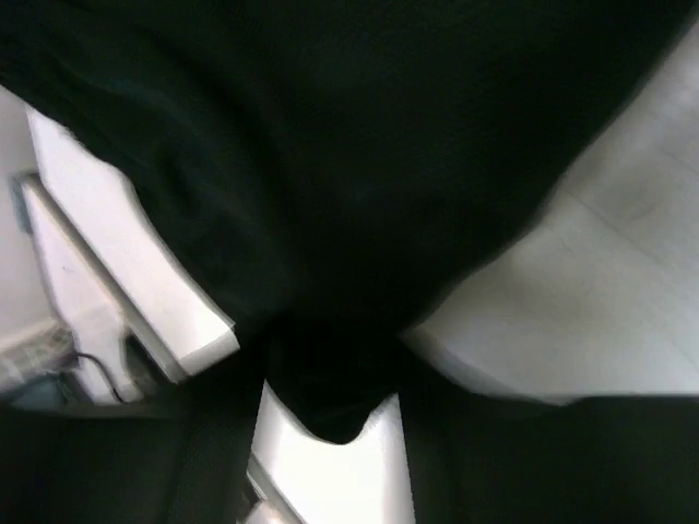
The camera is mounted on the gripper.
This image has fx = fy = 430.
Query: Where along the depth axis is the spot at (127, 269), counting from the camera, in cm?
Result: ~34.2 centimeters.
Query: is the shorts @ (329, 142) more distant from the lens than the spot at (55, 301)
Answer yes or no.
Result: No.
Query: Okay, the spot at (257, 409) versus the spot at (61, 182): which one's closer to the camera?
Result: The spot at (257, 409).
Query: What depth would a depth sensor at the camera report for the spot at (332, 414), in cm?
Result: ~14.6 centimeters.
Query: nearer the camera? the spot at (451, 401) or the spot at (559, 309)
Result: The spot at (451, 401).
